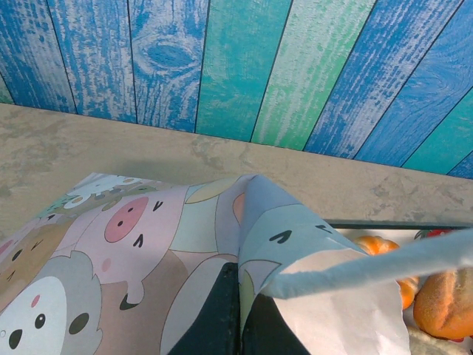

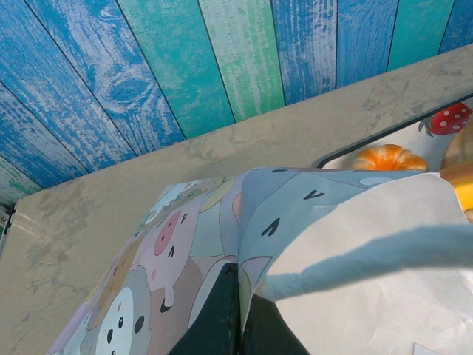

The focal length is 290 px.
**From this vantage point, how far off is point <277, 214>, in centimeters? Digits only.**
10.5

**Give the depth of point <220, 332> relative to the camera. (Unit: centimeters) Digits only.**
5.6

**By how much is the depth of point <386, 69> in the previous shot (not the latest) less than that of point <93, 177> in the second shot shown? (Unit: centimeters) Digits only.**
10.9

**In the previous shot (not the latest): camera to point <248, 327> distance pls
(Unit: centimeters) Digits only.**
5.8

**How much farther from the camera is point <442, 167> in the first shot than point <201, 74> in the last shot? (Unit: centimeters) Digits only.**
8.1

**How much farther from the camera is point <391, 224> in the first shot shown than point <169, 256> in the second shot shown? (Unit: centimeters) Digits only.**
26.3

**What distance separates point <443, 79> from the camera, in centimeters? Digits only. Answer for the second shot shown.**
45.1

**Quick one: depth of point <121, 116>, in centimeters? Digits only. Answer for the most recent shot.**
46.5

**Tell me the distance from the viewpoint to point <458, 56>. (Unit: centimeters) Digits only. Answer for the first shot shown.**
37.4

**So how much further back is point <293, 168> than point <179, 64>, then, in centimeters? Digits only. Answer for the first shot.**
6.0

